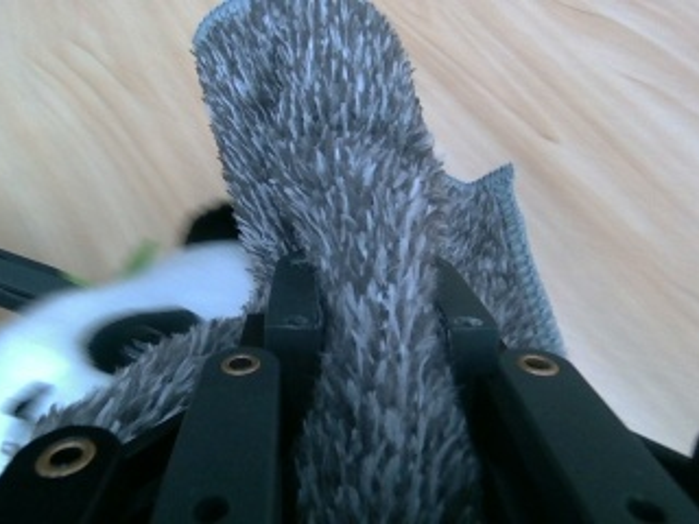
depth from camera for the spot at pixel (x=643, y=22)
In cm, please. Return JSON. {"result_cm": 23.0}
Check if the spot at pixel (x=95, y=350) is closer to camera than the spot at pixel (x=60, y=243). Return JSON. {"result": true}
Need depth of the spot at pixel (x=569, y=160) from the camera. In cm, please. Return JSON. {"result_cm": 21.1}
